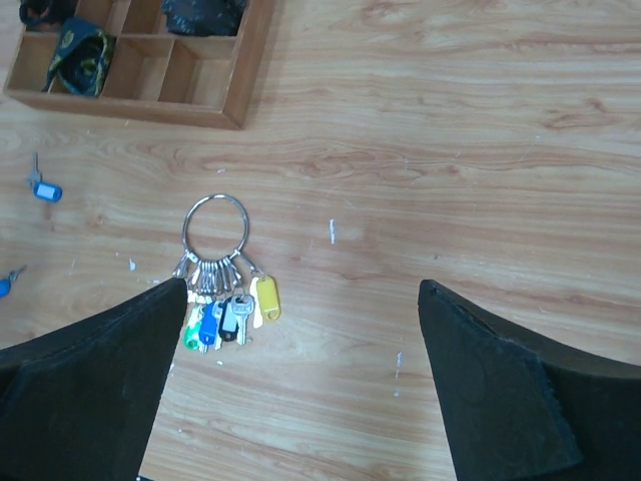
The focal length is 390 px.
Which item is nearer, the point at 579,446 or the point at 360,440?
the point at 579,446

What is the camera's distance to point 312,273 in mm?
409

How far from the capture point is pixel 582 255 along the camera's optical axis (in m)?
0.344

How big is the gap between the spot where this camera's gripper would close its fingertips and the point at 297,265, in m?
0.267

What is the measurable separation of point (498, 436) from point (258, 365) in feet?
1.152

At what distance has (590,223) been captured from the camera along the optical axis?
13.65 inches

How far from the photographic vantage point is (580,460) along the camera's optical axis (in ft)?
0.206

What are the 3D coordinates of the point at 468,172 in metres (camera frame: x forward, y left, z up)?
(0.383, -0.149, 0.064)

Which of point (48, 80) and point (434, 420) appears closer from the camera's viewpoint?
point (434, 420)

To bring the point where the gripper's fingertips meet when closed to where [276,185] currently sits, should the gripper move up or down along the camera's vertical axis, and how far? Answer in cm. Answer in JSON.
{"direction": "up", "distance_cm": 7.8}

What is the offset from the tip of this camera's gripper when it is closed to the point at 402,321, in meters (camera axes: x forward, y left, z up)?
(0.228, -0.088, -0.061)

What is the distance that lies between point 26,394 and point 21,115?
2.197 feet

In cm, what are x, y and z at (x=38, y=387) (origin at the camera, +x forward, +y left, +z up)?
(7.1, 5.1, -2.7)

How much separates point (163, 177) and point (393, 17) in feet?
1.079

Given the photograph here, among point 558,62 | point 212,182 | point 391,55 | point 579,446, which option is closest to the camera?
point 579,446

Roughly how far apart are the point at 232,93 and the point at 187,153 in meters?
0.099

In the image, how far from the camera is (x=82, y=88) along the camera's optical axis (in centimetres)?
48.4

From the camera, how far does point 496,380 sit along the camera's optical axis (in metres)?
0.086

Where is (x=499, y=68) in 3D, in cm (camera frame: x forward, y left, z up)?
(39.1, -18.4, 17.1)

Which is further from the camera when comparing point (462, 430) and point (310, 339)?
point (310, 339)

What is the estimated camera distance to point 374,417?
370mm

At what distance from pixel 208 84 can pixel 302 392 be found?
1.237 feet

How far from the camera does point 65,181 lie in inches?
20.75

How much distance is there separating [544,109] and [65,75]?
55.7 centimetres

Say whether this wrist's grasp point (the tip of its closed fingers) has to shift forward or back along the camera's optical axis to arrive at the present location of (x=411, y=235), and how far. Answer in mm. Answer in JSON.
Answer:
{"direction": "forward", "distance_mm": 239}

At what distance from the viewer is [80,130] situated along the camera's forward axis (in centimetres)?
53.5

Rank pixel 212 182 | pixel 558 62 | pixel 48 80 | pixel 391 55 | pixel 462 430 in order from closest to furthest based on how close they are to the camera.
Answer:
pixel 462 430 < pixel 558 62 < pixel 391 55 < pixel 212 182 < pixel 48 80
